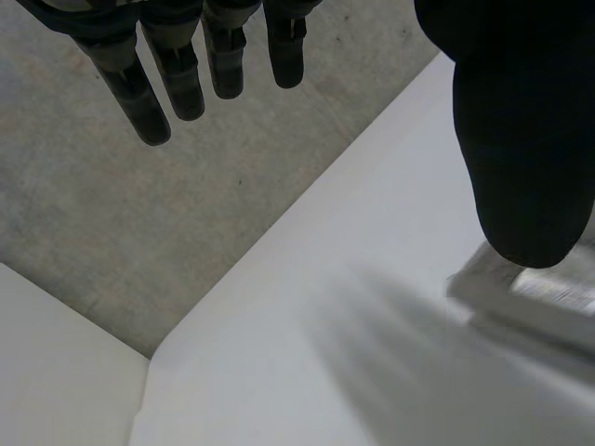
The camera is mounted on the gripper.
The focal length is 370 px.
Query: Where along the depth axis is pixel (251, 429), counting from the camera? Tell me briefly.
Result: Looking through the camera, pixel (251, 429) is about 12.5 in away.
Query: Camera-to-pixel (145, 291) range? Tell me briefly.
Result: The picture puts pixel (145, 291) at a depth of 25.9 in.
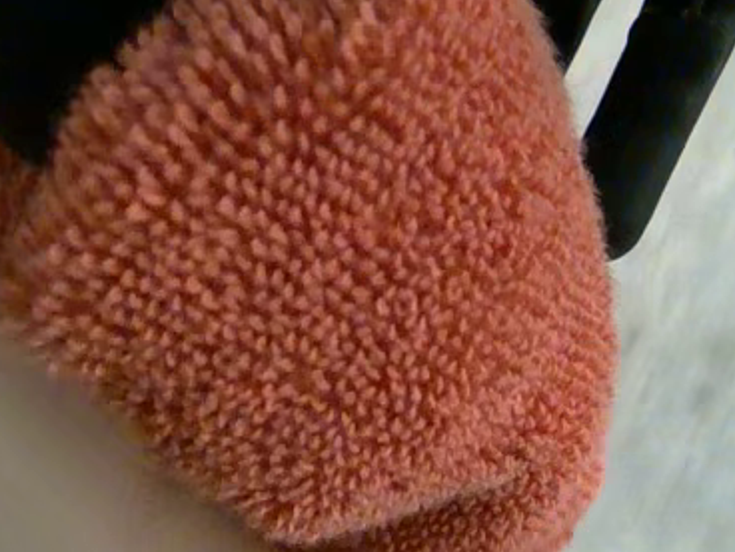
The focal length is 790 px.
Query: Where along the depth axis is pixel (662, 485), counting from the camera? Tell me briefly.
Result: Looking through the camera, pixel (662, 485) is about 18.6 in away.
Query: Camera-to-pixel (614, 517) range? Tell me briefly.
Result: The picture puts pixel (614, 517) at a depth of 18.6 in.
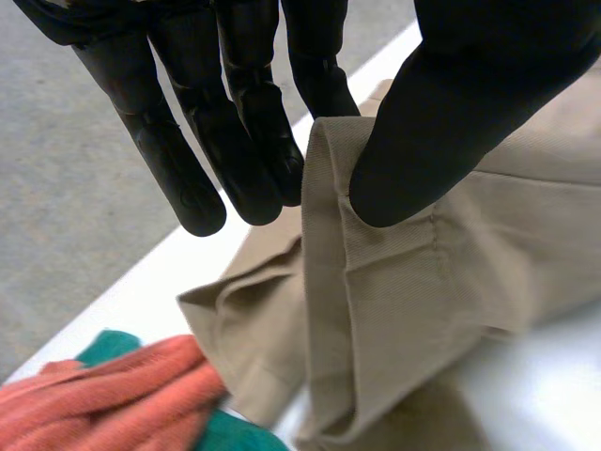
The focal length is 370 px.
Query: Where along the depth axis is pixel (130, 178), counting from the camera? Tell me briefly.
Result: Looking through the camera, pixel (130, 178) is about 26.1 in away.
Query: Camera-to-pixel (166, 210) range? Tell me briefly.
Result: The picture puts pixel (166, 210) at a depth of 27.7 in.
